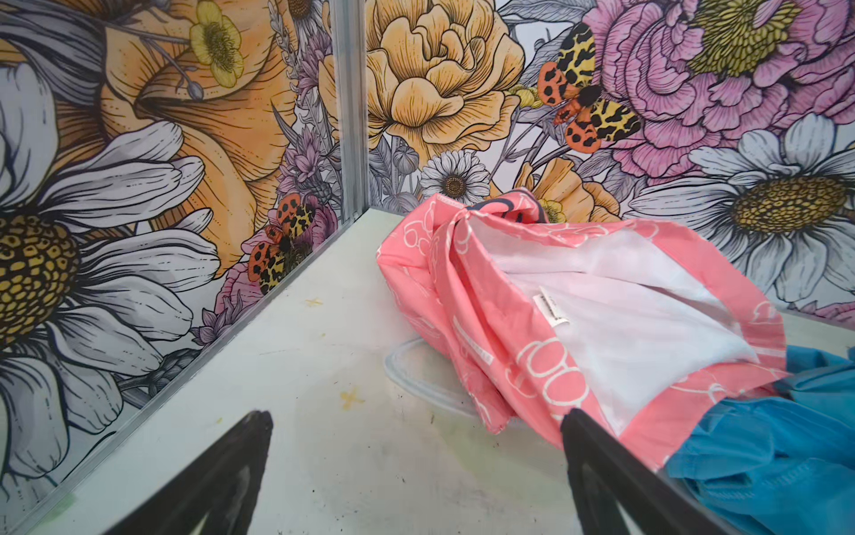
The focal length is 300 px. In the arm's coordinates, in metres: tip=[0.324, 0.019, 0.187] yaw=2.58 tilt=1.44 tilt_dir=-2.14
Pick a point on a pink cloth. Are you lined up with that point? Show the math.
Pink cloth: pixel (486, 301)
Spot straight below the gripper: below the picture
Offset right in the picture ≈ 0.048 m
Offset up in the picture ≈ 0.095 m
Picture right, in the arm's axes = (cos(yaw), sin(yaw)) = (cos(2.58), sin(2.58)) = (-0.846, 0.533)
Picture up, in the arm's axes = (-sin(yaw), cos(yaw)) = (-0.533, -0.846)
Move = offset right × picture right + offset up × picture up = 0.048 × (-0.846, 0.533) + 0.095 × (-0.533, -0.846) = (-0.091, -0.055) m
New position = tip + move = (0.324, 0.019) + (-0.091, -0.055) = (0.233, -0.036) m
Length of the move = √((-0.091)² + (-0.055)²) = 0.106 m
Lined up (within 0.02 m)? 0.106 ≥ 0.02, so no
